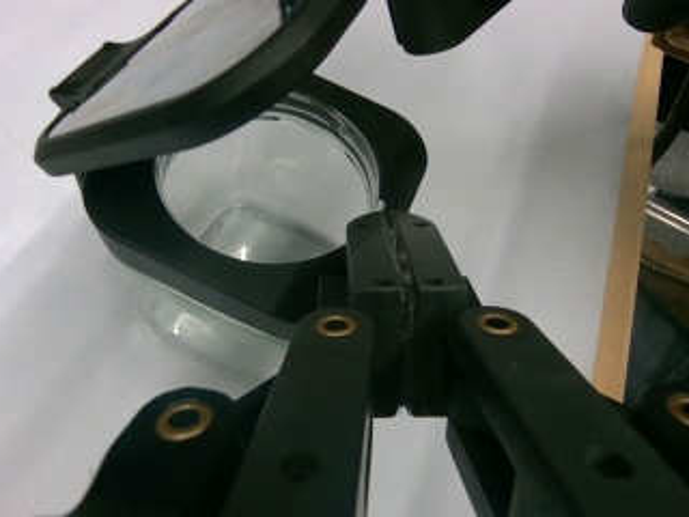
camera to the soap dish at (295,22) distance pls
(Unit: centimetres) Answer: no soap dish in this image
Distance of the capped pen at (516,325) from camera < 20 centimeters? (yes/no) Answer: no capped pen in view
